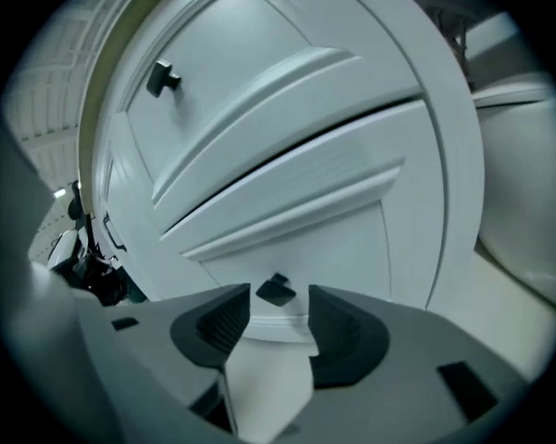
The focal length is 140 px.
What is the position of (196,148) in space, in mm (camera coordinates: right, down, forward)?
(-62, -55, 87)

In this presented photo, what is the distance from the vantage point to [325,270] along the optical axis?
0.370 feet

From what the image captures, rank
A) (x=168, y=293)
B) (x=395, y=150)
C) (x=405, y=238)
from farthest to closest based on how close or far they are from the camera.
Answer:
(x=168, y=293)
(x=405, y=238)
(x=395, y=150)

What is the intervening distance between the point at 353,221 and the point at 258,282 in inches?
4.46

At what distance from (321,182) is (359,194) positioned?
0.024m

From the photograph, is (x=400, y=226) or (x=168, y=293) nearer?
(x=400, y=226)

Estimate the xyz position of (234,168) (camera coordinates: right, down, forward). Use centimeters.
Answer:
(-2.9, -3.6, 8.6)

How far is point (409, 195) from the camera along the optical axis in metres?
0.064

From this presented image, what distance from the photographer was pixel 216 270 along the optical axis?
5.96 inches

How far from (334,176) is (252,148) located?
52mm

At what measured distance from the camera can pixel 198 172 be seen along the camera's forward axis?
0.095m

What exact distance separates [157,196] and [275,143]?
141mm

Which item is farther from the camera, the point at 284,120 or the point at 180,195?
the point at 180,195

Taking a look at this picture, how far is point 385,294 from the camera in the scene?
0.112 meters

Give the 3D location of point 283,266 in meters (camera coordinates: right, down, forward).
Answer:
(0.005, 0.041, 0.122)

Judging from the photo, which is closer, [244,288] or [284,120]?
[284,120]

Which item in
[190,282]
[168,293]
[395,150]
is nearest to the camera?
[395,150]

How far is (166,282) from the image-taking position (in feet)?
0.756

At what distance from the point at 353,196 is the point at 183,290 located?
1.004 feet

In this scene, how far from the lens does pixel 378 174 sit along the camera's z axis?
0.065 metres

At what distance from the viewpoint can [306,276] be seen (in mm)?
122

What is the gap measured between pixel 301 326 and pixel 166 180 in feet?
0.756

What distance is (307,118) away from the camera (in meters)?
0.062
